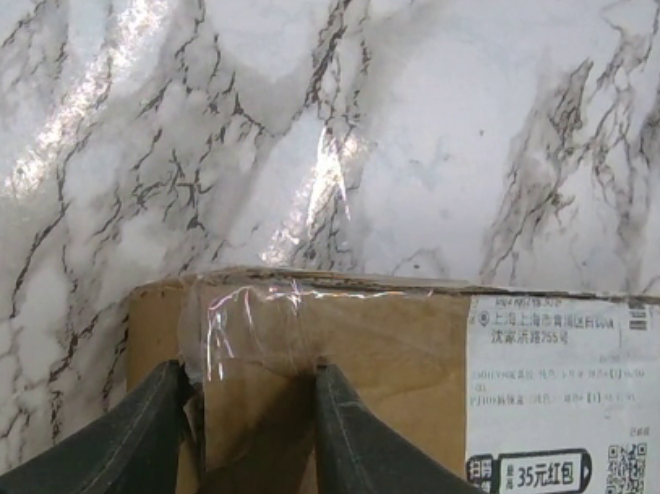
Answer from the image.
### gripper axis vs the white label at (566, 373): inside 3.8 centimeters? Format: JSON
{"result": false}

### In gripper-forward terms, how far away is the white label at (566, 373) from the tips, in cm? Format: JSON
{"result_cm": 1.7}

